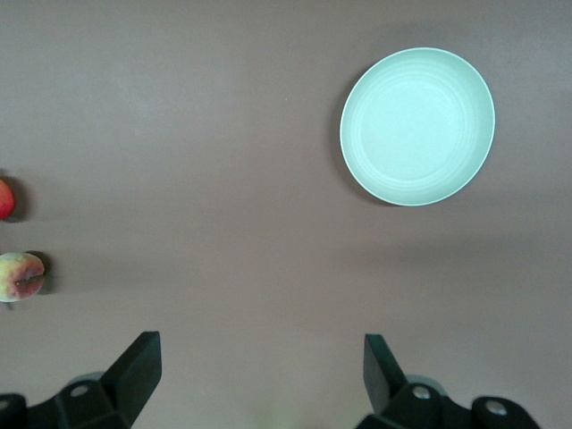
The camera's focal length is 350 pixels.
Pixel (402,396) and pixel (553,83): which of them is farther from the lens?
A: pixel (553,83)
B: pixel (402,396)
A
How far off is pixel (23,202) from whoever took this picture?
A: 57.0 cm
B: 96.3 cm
A
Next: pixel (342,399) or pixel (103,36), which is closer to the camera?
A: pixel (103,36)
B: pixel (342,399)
A
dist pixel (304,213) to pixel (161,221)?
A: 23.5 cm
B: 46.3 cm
A
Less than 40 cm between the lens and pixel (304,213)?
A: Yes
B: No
B
